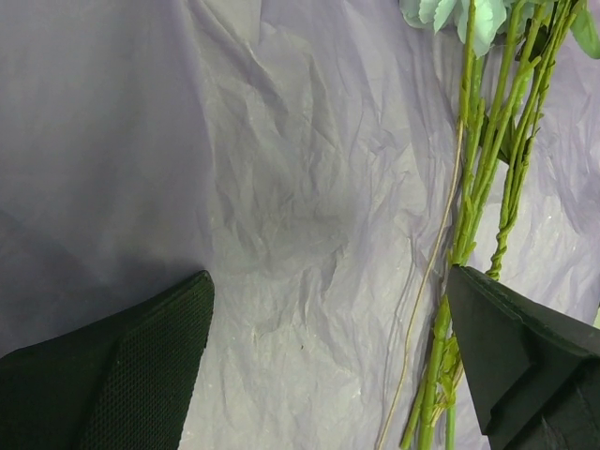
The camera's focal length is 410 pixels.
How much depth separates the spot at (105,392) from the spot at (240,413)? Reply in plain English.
The depth of the spot at (240,413) exceeds that of the spot at (105,392) by 3.7 inches.
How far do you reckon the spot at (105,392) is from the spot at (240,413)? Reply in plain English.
The spot at (105,392) and the spot at (240,413) sit about 4.2 inches from each other.
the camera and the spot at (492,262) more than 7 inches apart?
Yep
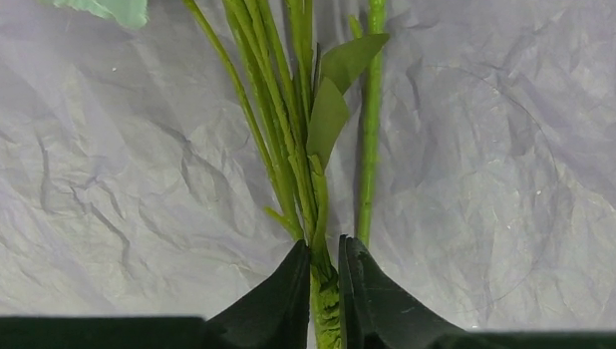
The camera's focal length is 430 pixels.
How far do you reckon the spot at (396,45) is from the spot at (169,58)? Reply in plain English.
The spot at (396,45) and the spot at (169,58) sit about 3.0 inches from each other.
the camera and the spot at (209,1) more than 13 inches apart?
Nope
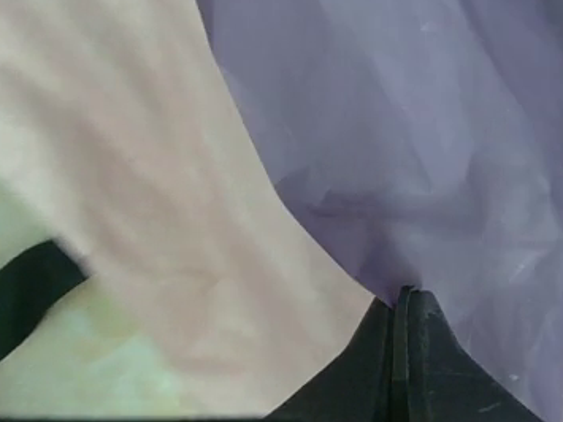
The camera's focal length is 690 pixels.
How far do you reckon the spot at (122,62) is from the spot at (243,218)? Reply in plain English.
The spot at (122,62) and the spot at (243,218) sit about 2.5 inches from each other.
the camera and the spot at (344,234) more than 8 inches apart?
Nope
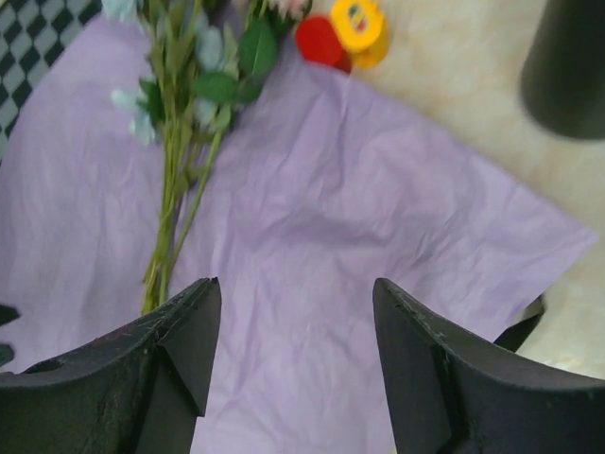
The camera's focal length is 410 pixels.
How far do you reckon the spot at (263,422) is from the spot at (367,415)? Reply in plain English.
The spot at (263,422) and the spot at (367,415) sit about 3.8 inches from each other.
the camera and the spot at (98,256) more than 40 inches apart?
Nope
